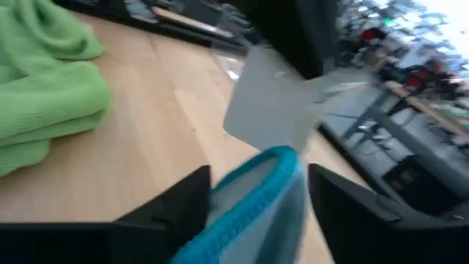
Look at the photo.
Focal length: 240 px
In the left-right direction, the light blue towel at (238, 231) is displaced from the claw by 10 millimetres left.
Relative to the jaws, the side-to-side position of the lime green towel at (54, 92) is 175 millimetres left.
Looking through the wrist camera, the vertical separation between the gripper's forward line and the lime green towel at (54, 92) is 15 millimetres up.
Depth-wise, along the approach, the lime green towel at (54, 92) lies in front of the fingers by 116 millimetres.
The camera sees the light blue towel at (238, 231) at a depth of 66 millimetres.
